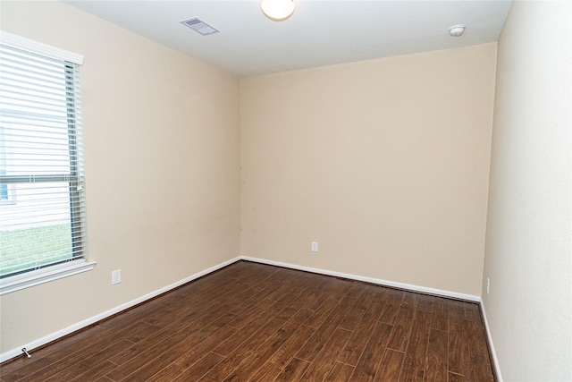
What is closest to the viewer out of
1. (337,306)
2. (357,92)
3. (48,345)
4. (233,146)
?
(48,345)

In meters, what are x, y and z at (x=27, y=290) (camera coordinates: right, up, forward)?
(-1.84, -0.71, 2.21)

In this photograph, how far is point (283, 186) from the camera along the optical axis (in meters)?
4.15

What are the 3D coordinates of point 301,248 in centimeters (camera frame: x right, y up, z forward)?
(21, -76, 409)

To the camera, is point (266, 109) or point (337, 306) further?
point (266, 109)

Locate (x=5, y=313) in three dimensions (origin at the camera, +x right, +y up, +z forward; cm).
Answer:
(-190, -83, 210)

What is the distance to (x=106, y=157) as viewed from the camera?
2705 millimetres

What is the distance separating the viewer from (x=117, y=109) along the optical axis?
109 inches

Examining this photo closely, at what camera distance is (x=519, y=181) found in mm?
1744

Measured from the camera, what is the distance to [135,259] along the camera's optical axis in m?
3.01

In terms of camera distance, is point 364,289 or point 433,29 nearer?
point 433,29

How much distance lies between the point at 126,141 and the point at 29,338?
5.54ft

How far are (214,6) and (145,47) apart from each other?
1014 mm

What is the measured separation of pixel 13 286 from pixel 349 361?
2385 millimetres

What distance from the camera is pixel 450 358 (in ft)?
7.30

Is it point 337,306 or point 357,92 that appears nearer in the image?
point 337,306

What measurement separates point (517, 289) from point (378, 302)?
1640mm

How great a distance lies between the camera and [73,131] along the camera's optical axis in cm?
250

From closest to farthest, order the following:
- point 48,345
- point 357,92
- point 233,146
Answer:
point 48,345, point 357,92, point 233,146

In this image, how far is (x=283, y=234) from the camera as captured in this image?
4207mm

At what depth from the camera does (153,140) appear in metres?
3.13

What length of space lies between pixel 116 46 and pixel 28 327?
2.34 meters

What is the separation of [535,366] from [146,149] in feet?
10.5
